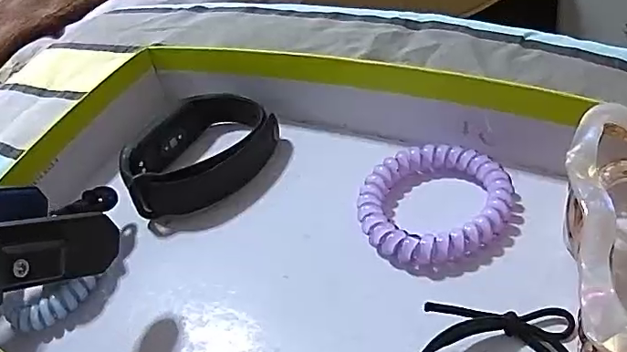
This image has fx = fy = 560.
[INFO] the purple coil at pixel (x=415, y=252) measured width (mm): 52
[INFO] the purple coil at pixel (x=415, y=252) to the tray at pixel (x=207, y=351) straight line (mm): 70
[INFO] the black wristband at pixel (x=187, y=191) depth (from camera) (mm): 192
